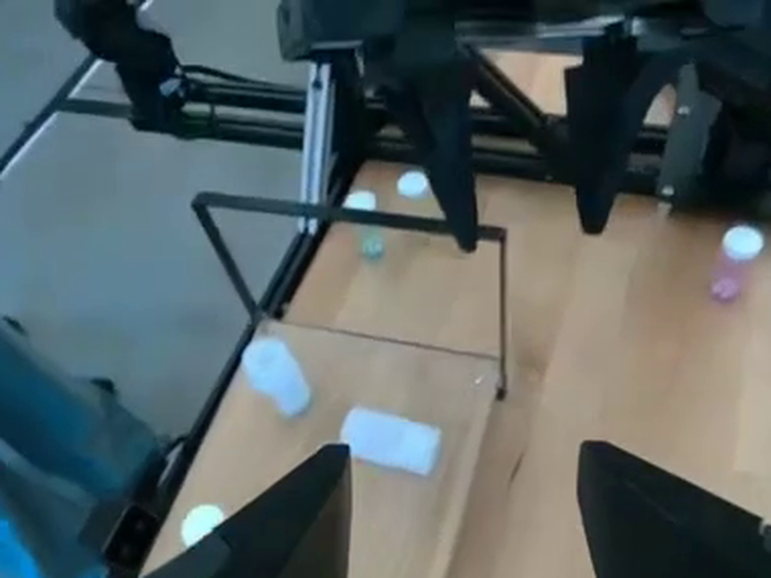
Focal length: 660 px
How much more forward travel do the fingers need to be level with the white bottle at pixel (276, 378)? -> 313 mm
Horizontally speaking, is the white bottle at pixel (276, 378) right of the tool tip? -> no
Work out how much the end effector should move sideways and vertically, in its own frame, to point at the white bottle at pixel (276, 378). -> left: 101 mm / down: 107 mm
